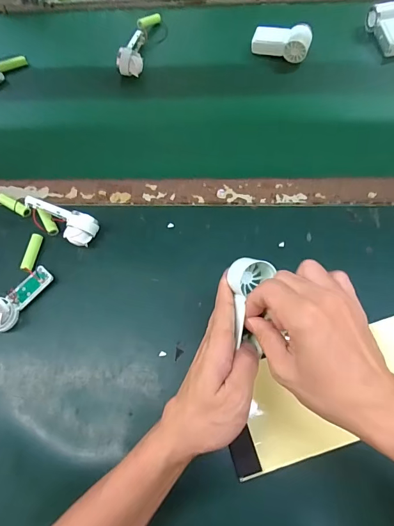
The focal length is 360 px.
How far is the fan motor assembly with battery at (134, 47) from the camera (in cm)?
61.5
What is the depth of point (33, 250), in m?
0.46
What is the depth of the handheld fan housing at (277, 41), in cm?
59.8
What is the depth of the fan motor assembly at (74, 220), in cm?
46.7
